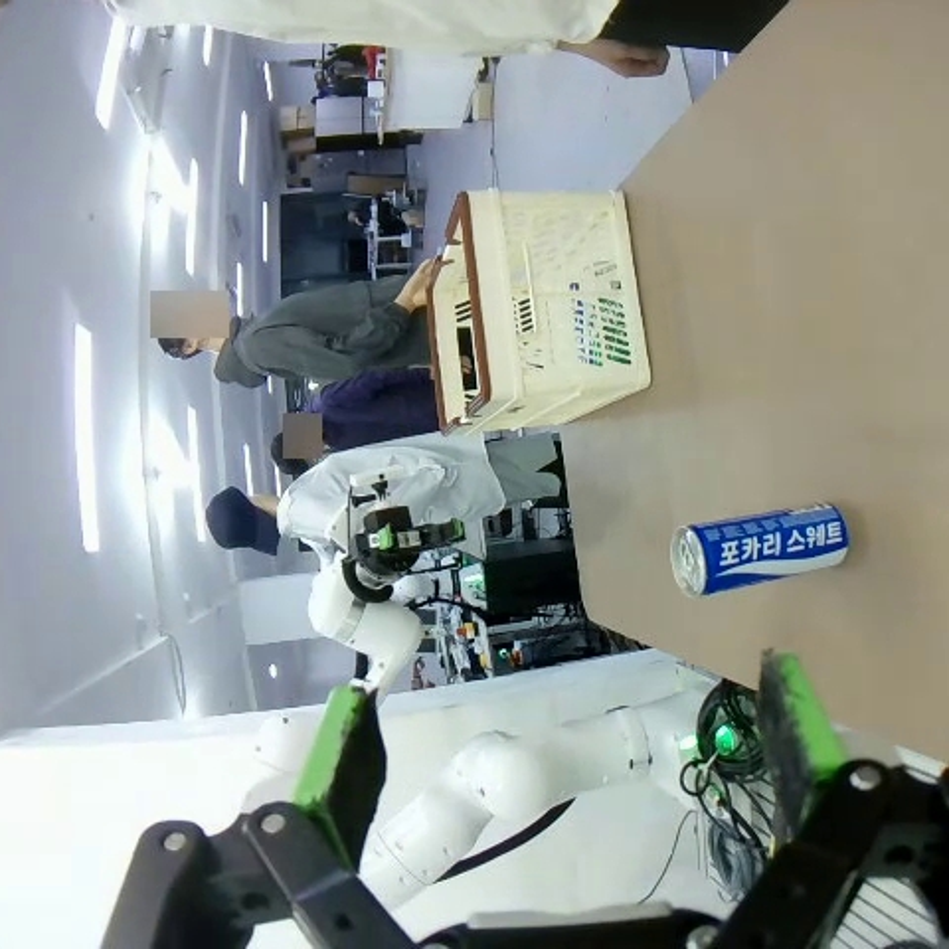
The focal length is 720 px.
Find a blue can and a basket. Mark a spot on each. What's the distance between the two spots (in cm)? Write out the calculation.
Blue can: pixel (742, 552), depth ≈ 49.8 cm
Basket: pixel (530, 291), depth ≈ 78.7 cm
Offset in the image plane ≈ 31.7 cm
Depth offset = 78.7 - 49.8 = 28.9 cm
Distance = √(offset in the image plane² + depth offset²) = √(31.7² + 28.9²) = 42.9 cm
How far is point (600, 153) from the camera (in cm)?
283.1
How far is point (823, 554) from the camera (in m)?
0.52
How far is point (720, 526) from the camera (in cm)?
50.6
